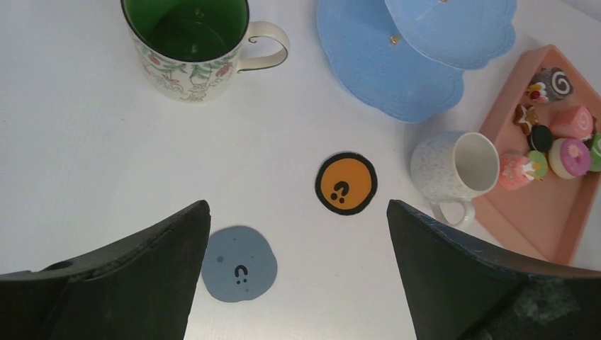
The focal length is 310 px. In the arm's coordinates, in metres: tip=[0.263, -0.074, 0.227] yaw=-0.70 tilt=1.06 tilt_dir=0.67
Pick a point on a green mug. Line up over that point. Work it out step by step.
Green mug: at (188, 33)
Where the gripper would land: (237, 213)
Offset right in the picture ≈ -0.063 m
Offset up in the picture ≈ 0.201 m
Picture right, in the arm's axes = (cos(yaw), sin(yaw)) = (cos(-0.70), sin(-0.70)) = (0.765, -0.644)
Picture up, in the arm's axes = (-sin(yaw), cos(yaw)) = (0.644, 0.765)
Move = offset right · picture right + offset up · picture up = -0.063 · (0.765, -0.644) + 0.201 · (0.644, 0.765) = (0.081, 0.194) m
Goal = tip + move = (0.263, -0.074) + (0.081, 0.194) = (0.344, 0.120) m
Length of the move = √(0.081² + 0.194²) = 0.210 m
Lined up before the move (within 0.02 m)? 0.210 ≥ 0.02, so no
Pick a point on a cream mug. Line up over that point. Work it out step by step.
Cream mug: at (453, 166)
Where the gripper would land: (237, 213)
Offset right in the picture ≈ 0.240 m
Offset up in the picture ≈ 0.055 m
Picture right, in the arm's axes = (cos(yaw), sin(yaw)) = (cos(-0.70), sin(-0.70)) = (0.765, -0.644)
Picture up, in the arm's axes = (-sin(yaw), cos(yaw)) = (0.644, 0.765)
Move = offset right · picture right + offset up · picture up = 0.240 · (0.765, -0.644) + 0.055 · (0.644, 0.765) = (0.219, -0.112) m
Goal = tip + move = (0.263, -0.074) + (0.219, -0.112) = (0.482, -0.186) m
Length of the move = √(0.219² + (-0.112)²) = 0.246 m
Lined up before the move (within 0.02 m)? 0.246 ≥ 0.02, so no
